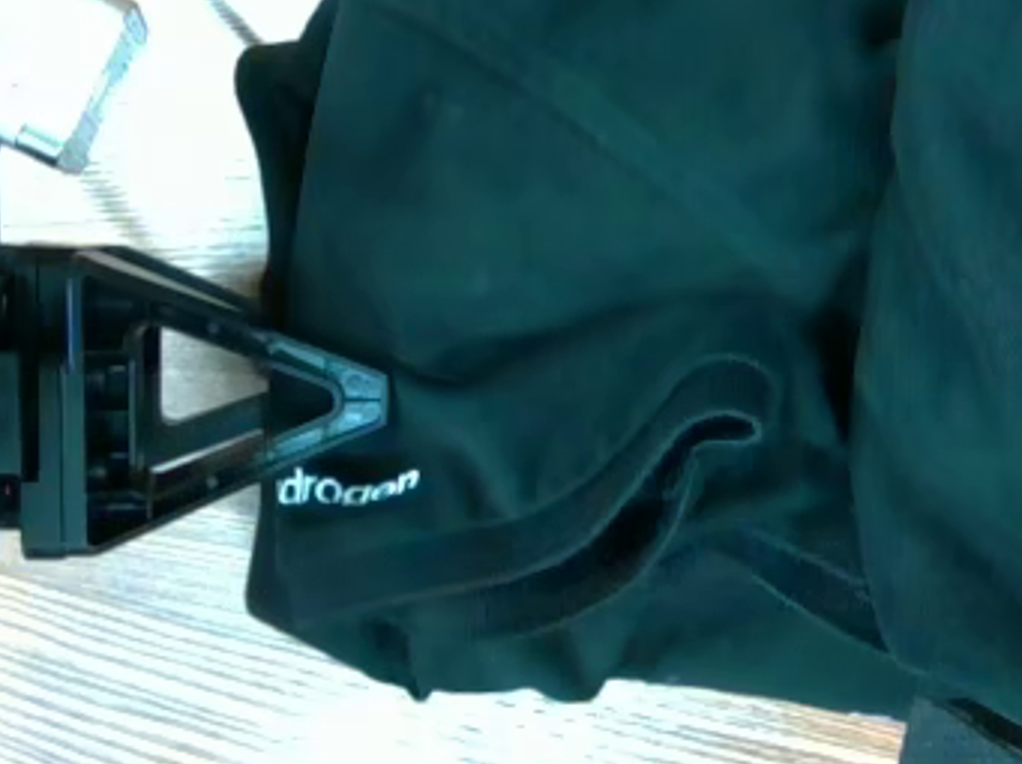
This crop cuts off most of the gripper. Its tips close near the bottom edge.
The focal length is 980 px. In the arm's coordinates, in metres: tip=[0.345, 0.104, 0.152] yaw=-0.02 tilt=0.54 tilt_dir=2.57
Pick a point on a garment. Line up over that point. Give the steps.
Garment: pixel (573, 172)
Going straight down, the gripper lands at: (744, 453)
Error right in the picture ≈ -0.041 m
Error up in the picture ≈ 0.062 m
Picture right, in the arm's axes = (cos(yaw), sin(yaw)) = (cos(-0.02), sin(-0.02)) = (1.000, -0.020)
Picture up, in the arm's axes = (-sin(yaw), cos(yaw)) = (0.020, 1.000)
Move = error right · picture right + error up · picture up = -0.041 · (1.000, -0.020) + 0.062 · (0.020, 1.000) = (-0.040, 0.063) m
Goal = tip + move = (0.345, 0.104) + (-0.040, 0.063) = (0.305, 0.167) m
Distance to move = √((-0.040)² + 0.063²) = 0.075 m
Lined up already (within 0.02 m)? 0.075 ≥ 0.02, so no
